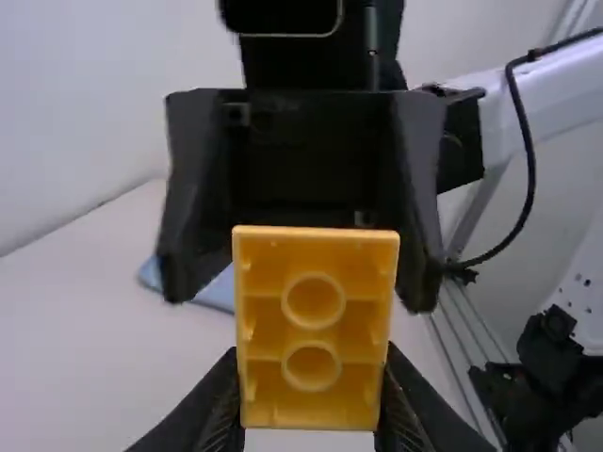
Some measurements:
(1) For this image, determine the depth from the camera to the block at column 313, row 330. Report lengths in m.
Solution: approx. 0.077 m
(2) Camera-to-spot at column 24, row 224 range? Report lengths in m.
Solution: approx. 0.545 m
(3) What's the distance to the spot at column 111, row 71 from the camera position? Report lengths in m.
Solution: approx. 0.629 m
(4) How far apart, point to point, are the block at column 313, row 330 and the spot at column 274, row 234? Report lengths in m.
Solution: approx. 0.022 m
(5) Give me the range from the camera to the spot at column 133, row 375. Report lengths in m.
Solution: approx. 0.397 m
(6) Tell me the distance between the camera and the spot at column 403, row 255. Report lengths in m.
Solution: approx. 0.090 m
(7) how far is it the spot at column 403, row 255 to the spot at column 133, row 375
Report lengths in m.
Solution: approx. 0.405 m
